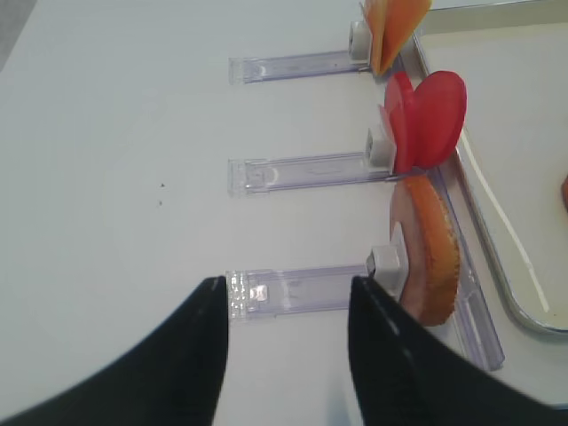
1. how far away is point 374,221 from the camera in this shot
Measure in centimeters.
36.7cm
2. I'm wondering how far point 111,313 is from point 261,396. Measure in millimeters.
139mm
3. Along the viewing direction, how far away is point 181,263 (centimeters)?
36.8cm
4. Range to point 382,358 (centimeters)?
8.8cm
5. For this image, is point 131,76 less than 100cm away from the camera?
yes
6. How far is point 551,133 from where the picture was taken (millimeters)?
392mm
